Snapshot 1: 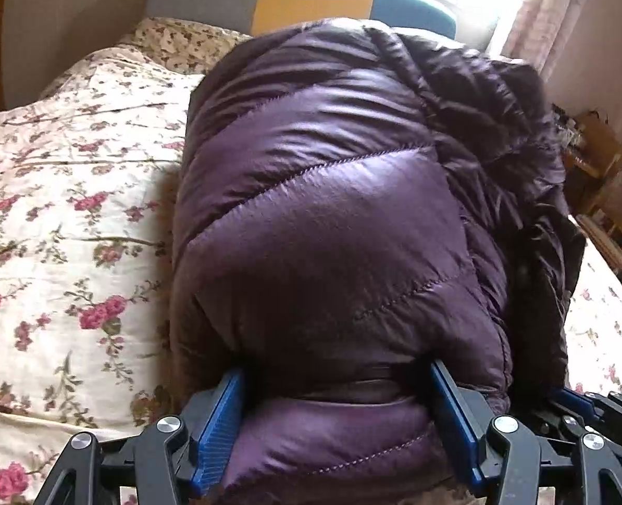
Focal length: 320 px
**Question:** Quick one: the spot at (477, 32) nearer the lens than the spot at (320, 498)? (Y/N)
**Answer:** N

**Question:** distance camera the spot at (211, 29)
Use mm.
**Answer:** 764

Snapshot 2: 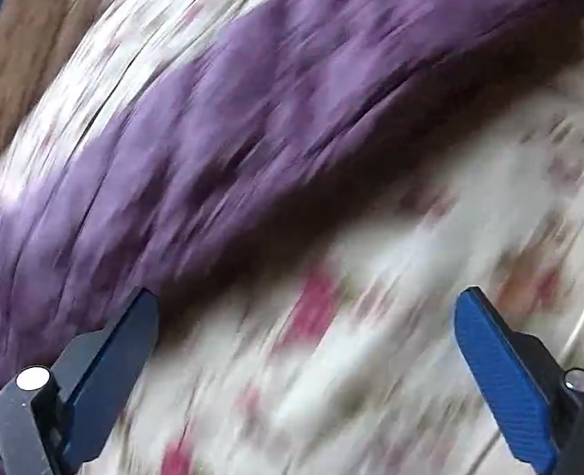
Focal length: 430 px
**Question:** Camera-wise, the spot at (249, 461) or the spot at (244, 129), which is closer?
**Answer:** spot at (249, 461)

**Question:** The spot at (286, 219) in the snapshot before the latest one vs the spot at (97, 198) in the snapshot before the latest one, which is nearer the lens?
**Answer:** spot at (286, 219) in the snapshot before the latest one

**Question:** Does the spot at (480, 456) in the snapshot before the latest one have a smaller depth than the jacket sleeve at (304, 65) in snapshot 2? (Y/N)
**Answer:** Y

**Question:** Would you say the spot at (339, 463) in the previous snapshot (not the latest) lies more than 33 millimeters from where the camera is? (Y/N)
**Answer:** Y

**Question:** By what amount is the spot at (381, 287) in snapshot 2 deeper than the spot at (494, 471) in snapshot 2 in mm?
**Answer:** 43

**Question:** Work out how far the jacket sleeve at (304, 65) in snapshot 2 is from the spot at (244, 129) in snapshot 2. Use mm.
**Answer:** 42

